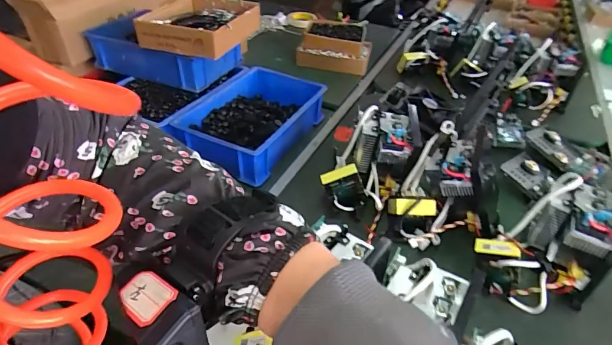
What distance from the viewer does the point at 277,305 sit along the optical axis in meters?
0.195

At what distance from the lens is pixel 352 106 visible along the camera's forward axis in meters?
0.993

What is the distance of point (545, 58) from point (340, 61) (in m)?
0.559

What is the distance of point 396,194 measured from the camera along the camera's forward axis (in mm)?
670

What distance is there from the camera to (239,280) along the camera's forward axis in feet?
0.673

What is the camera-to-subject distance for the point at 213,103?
0.855 metres

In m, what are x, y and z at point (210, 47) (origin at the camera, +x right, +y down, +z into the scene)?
(-0.189, -0.247, 0.764)

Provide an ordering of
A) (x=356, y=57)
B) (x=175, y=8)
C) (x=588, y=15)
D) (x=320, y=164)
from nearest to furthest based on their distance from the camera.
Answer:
(x=320, y=164)
(x=175, y=8)
(x=356, y=57)
(x=588, y=15)

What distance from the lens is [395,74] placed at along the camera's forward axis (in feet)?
3.853

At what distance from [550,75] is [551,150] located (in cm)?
28.4

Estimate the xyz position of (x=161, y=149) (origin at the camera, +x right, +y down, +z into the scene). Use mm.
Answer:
(-98, -16, 265)

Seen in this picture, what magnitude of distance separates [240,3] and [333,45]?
1.140 ft

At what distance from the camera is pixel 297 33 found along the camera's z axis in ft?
4.834

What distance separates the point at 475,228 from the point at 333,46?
73.6 cm

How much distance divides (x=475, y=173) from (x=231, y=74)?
0.613m

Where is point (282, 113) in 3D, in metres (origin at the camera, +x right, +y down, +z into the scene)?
(-0.052, -0.134, 0.877)

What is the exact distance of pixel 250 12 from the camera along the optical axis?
0.886 m

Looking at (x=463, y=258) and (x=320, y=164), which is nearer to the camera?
(x=463, y=258)

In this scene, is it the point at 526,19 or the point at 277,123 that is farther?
the point at 526,19

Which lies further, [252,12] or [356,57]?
[356,57]

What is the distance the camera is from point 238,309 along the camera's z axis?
210mm

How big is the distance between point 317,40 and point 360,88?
21.4 cm

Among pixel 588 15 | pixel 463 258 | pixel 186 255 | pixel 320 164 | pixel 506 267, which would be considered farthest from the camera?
pixel 588 15
